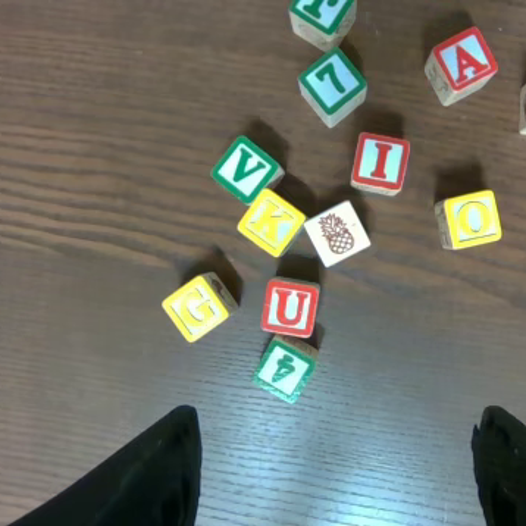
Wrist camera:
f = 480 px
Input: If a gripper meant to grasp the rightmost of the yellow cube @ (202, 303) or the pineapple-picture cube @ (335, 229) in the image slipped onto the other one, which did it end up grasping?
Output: the yellow cube
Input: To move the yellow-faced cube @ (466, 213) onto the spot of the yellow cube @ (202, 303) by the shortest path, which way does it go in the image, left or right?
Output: left
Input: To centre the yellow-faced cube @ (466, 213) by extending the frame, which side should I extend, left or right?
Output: right
